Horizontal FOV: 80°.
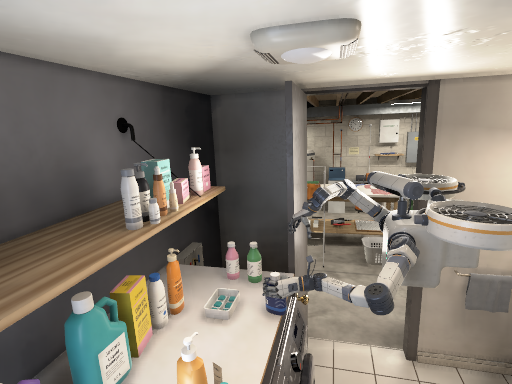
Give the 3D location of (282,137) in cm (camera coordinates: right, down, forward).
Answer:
(20.0, -41.2, 228.8)

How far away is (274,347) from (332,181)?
531.6 cm

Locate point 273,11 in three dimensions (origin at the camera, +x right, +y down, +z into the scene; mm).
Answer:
(38, -390, 656)

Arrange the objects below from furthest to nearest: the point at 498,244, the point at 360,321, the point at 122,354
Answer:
the point at 360,321
the point at 122,354
the point at 498,244

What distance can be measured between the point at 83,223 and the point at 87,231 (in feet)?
0.35

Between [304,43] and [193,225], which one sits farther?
[193,225]

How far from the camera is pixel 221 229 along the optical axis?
2588mm

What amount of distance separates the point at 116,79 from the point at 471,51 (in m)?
1.45

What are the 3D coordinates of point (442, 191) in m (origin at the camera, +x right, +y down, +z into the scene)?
(0.860, -0.002, 1.397)

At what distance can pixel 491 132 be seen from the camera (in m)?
1.95

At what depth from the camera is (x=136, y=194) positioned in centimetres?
94.3

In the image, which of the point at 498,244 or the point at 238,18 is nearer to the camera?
the point at 238,18

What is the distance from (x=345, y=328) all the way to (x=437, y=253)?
1916 millimetres

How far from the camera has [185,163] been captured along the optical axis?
77.76 inches

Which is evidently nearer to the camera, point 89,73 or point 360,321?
point 89,73

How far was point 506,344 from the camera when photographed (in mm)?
2221

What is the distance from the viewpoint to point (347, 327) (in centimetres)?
284.4

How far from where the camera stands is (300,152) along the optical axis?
1.81 meters

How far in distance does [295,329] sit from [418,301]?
140.1 cm

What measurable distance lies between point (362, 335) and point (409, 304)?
2.007 feet

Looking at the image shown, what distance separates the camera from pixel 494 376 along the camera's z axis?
2.24m

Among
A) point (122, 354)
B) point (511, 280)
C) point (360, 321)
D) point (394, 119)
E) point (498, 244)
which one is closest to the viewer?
point (498, 244)

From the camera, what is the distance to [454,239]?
926 mm
